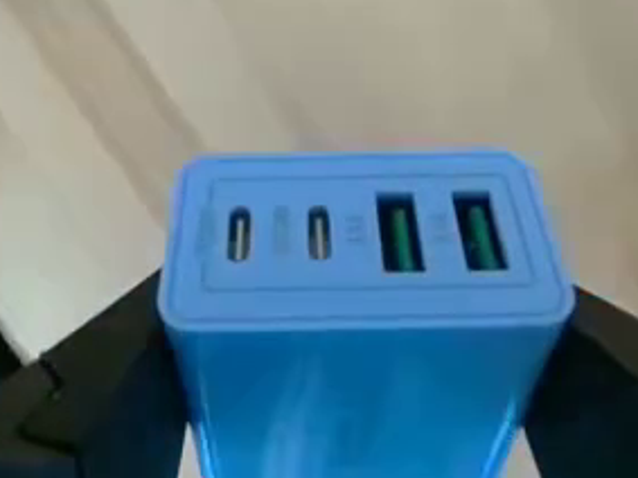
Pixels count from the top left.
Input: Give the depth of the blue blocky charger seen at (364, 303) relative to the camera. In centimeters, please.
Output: 7.9
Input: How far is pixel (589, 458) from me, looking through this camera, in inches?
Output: 3.3
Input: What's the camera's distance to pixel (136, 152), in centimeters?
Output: 20.4
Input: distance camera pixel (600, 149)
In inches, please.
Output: 7.1
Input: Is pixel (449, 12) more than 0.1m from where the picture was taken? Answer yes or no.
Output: Yes.
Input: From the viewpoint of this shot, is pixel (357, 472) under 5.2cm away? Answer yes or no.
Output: No.
